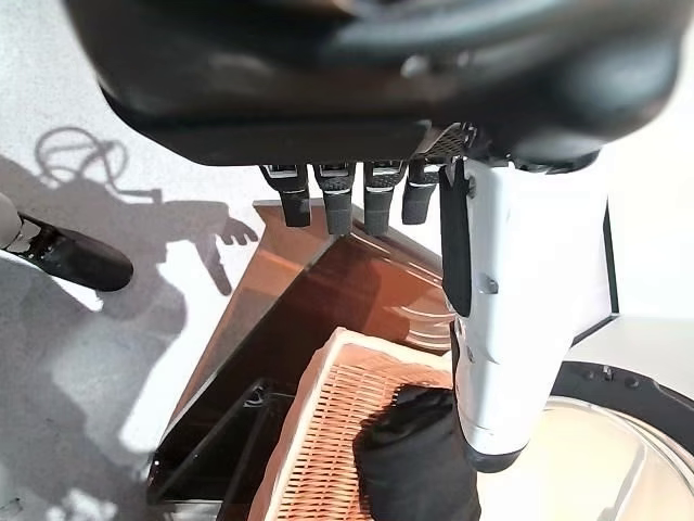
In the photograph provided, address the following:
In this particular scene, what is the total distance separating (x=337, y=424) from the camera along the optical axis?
31.2 cm

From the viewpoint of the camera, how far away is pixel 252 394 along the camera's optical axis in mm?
320

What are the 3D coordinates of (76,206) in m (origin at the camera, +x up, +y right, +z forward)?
(0.068, -0.385, 0.481)

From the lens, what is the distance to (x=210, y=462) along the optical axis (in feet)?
1.225

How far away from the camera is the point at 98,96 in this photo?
49.8 cm

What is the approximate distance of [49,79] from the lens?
1.534 feet

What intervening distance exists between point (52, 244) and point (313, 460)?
0.396 metres

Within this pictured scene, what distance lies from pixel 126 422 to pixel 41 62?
0.512 m

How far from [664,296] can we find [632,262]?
0.164 m

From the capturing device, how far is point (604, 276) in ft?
4.809

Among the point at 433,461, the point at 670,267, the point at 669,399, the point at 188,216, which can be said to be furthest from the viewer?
the point at 670,267

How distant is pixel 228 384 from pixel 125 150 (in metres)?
0.373

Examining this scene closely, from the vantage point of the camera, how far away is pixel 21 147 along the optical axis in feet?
1.478

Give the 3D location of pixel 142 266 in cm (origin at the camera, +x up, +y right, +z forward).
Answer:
(-1.5, -31.9, 52.3)

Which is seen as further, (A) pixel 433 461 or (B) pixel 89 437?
(B) pixel 89 437

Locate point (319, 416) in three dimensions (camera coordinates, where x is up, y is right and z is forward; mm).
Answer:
(-137, -32, 300)

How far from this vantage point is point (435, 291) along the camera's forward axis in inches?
16.49

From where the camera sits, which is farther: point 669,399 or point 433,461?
point 669,399

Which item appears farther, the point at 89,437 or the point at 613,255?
the point at 613,255

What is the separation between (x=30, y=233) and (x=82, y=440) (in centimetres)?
29.6

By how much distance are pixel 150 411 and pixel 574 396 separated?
60.0cm

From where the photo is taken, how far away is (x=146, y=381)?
1.724 feet

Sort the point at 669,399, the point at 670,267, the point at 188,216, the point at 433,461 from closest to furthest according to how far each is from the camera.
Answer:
the point at 433,461 → the point at 669,399 → the point at 188,216 → the point at 670,267
